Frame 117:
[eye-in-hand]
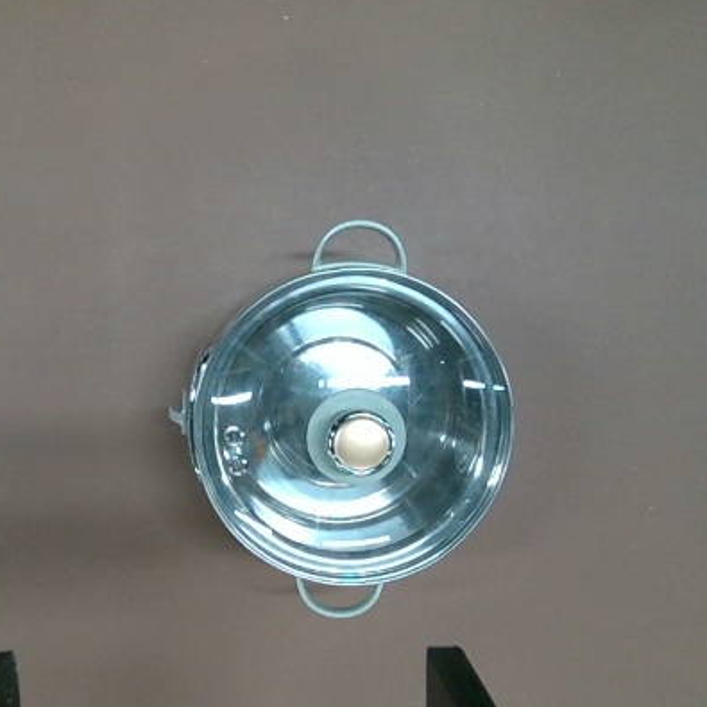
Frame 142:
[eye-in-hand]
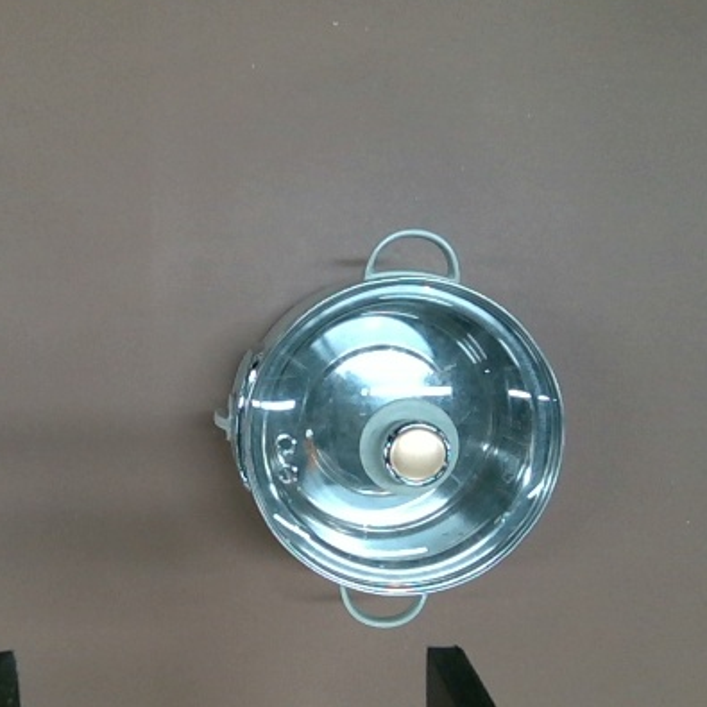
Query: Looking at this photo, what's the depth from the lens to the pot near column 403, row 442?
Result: 467mm
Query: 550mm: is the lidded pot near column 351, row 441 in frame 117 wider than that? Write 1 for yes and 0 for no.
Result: 0
